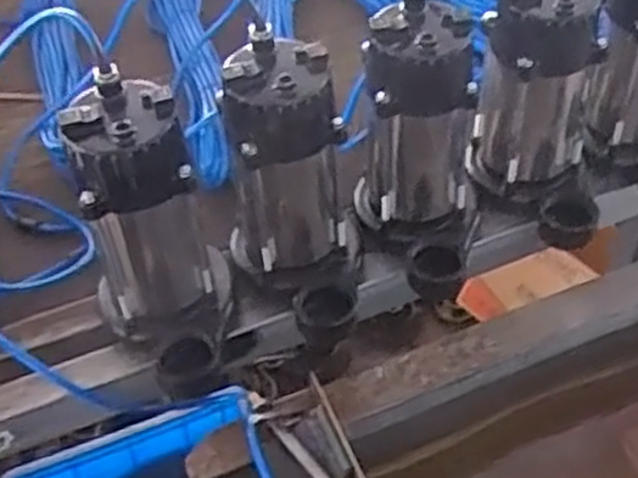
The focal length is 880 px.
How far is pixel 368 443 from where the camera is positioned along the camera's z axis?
775mm

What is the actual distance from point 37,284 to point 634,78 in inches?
23.34

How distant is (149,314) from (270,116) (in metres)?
0.222

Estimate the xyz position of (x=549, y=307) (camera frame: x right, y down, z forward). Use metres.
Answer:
(0.214, 0.061, 0.816)

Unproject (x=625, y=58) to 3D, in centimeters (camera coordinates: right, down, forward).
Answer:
(28.9, -17.0, 80.8)

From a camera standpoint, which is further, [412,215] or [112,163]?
[412,215]

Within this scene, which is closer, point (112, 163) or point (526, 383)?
point (112, 163)

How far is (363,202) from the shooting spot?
0.873 m

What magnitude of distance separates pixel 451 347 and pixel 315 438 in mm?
147

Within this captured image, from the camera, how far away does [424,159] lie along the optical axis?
0.838 m

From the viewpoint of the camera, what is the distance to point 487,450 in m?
0.893

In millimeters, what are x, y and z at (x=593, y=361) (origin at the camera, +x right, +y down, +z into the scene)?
(264, 116, 850)

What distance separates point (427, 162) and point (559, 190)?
13.4cm

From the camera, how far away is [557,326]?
31.70 inches

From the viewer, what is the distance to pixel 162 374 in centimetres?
76.2

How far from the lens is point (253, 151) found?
688 mm

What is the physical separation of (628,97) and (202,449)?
20.10 inches

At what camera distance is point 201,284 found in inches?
30.52

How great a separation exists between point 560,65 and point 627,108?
0.129 meters

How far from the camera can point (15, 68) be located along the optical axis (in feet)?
3.212
